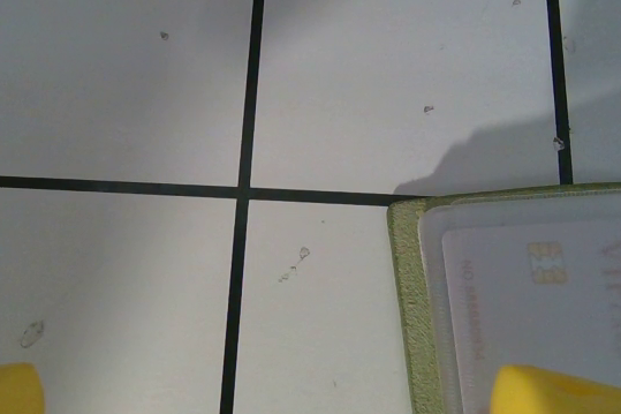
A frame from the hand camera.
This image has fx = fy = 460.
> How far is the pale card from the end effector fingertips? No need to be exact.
0.09 m from the fingertips.
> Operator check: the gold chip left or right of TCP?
right
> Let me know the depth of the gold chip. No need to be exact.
I'd estimate 0.13 m.
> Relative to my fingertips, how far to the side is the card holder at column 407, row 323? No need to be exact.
That's 0.04 m right.
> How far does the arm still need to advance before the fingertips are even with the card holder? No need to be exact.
Approximately 0.04 m.
